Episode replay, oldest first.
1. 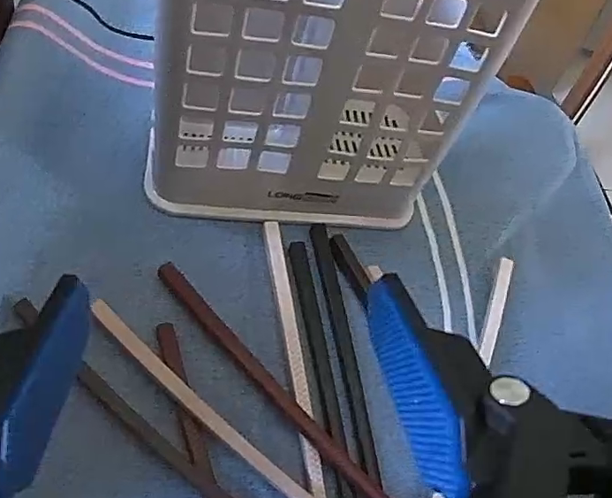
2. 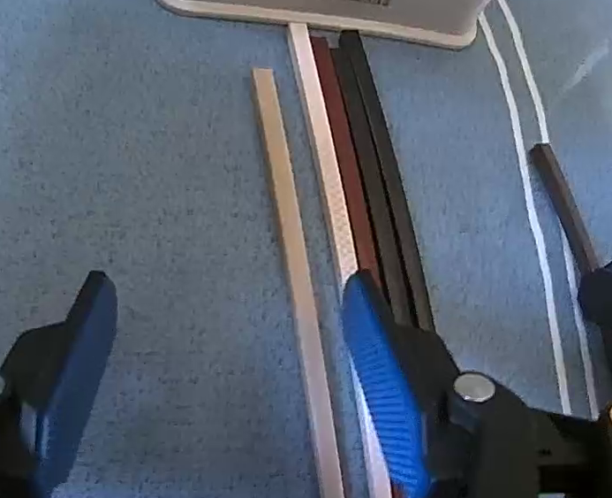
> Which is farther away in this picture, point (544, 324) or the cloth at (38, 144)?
Point (544, 324).
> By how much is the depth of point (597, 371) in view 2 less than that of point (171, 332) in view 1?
4.3 centimetres.
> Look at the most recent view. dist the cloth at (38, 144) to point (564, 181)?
18.3 centimetres.
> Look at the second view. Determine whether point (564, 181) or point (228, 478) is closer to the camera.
Point (228, 478).
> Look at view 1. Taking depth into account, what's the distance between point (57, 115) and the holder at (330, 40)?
14.3 centimetres.
